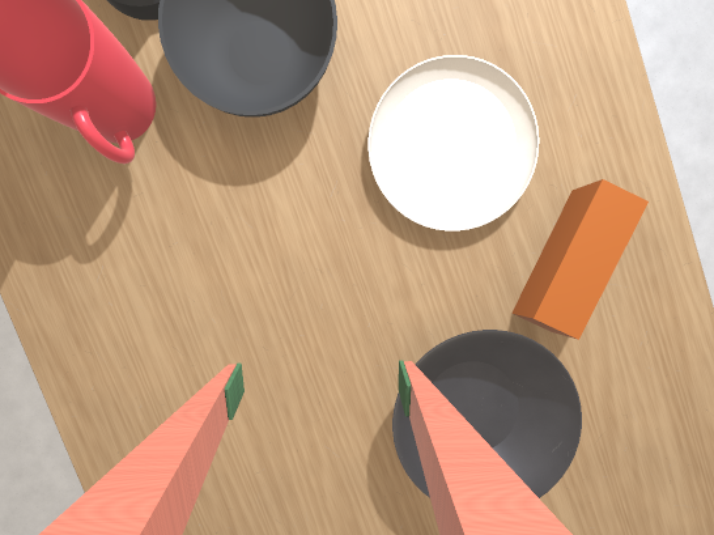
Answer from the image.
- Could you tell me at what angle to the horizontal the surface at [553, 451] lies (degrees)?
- 53 degrees
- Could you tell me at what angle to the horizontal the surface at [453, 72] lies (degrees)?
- 31 degrees
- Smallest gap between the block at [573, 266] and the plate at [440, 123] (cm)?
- 4.1 cm
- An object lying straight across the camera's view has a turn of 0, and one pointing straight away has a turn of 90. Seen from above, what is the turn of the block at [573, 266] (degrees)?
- 65 degrees
